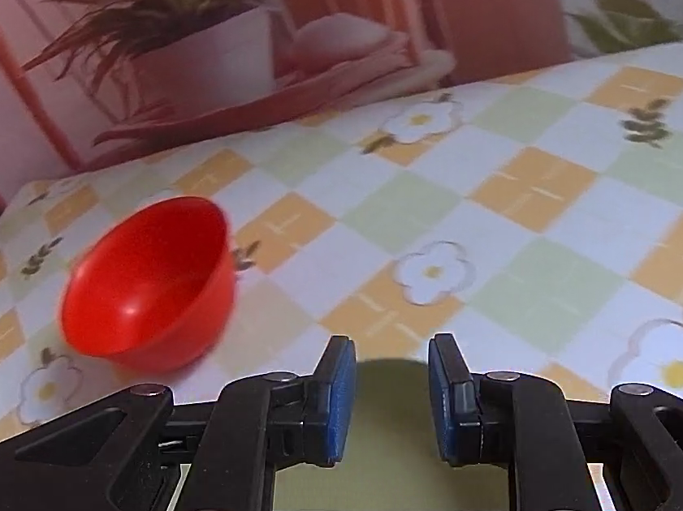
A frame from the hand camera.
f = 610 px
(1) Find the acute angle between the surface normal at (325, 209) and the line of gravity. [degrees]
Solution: 0 deg
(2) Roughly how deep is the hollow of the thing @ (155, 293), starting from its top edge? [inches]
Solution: 1.9 inches
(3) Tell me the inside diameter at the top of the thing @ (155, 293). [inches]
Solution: 4.2 inches
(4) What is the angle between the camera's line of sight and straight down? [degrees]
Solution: 49 deg
